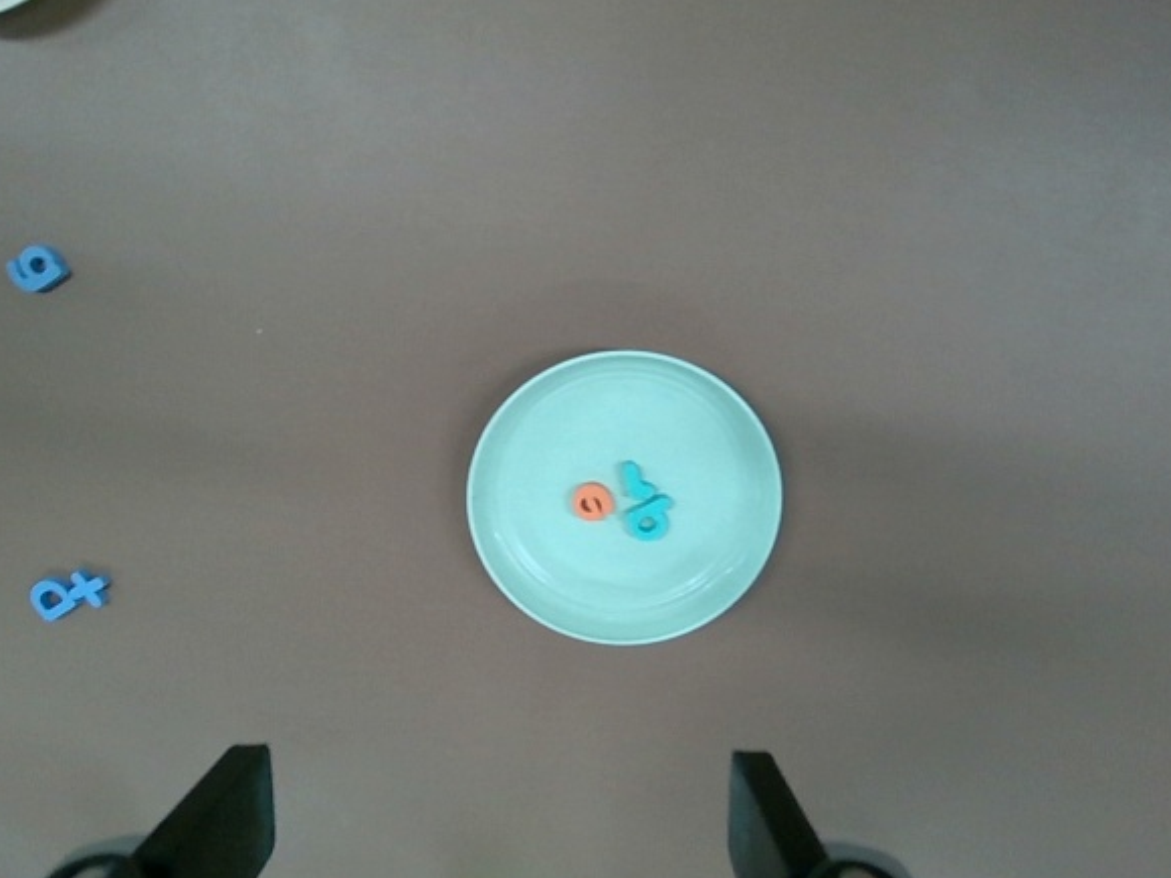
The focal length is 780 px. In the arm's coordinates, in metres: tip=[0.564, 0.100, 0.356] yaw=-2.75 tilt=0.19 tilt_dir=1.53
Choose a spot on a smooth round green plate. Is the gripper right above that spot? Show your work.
Smooth round green plate: pixel (602, 410)
Going straight down, the gripper lands at: (582, 418)
Error right in the image ≈ 0.013 m
Error up in the image ≈ 0.005 m
Image right, in the arm's axes = (cos(yaw), sin(yaw)) = (cos(-2.75), sin(-2.75)) = (-0.924, -0.382)
Image up, in the arm's axes = (-sin(yaw), cos(yaw)) = (0.382, -0.924)
Move = error right × image right + error up × image up = 0.013 × (-0.924, -0.382) + 0.005 × (0.382, -0.924) = (-0.010, -0.010) m
Goal = tip + move = (0.564, 0.100) + (-0.010, -0.010) = (0.554, 0.090) m
Length of the move = √((-0.010)² + (-0.010)²) = 0.014 m
Lined up (within 0.02 m)? 0.014 < 0.02, so yes
